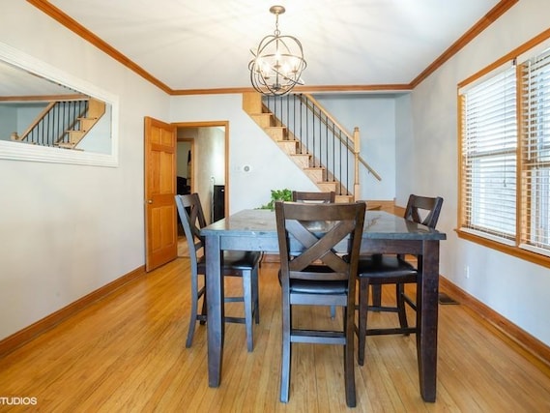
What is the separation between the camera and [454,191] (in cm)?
353

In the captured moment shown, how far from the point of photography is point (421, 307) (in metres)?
1.78

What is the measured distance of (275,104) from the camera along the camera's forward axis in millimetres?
5761

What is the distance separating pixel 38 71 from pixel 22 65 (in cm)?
14

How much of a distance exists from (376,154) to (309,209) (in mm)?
4585

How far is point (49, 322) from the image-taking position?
259 centimetres

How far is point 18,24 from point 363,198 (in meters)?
4.95

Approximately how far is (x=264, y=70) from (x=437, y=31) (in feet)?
5.67

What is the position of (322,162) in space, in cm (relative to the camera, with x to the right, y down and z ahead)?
(82, -78, 587)

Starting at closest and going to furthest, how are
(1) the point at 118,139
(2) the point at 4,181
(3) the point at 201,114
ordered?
(2) the point at 4,181 < (1) the point at 118,139 < (3) the point at 201,114

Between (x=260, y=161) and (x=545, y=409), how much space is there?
4008mm

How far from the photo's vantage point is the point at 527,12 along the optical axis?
7.90 ft

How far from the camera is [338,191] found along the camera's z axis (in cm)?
531

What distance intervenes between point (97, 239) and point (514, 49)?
388 centimetres

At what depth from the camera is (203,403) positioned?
172 cm

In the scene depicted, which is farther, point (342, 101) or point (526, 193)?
point (342, 101)

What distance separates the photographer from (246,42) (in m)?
3.27

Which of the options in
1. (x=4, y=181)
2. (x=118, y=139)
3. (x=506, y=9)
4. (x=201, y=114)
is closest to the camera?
(x=4, y=181)

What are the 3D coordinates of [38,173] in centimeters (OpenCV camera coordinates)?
(-178, -25, 246)

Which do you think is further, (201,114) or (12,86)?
(201,114)

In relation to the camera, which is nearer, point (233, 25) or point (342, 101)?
point (233, 25)

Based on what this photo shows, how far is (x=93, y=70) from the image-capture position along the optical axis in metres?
3.15

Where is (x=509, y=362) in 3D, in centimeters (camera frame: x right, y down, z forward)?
(150, 99, 220)
